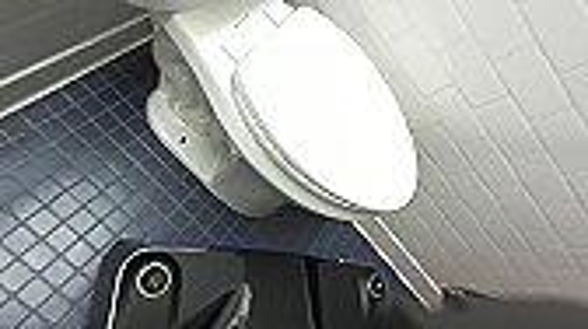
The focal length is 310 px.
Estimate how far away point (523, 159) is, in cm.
71.7
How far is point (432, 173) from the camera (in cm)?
88.0
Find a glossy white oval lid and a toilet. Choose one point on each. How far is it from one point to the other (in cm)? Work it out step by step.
Glossy white oval lid: pixel (323, 110), depth: about 58.9 cm
Toilet: pixel (274, 113), depth: about 52.0 cm
Gap across the image: about 9.1 cm
Depth gap = 58.9 - 52.0 = 6.9 cm
Total distance = sqrt(gap across the image^2 + depth gap^2) = sqrt(9.1^2 + 6.9^2) = 11.4 cm
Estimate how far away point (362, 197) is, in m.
0.580
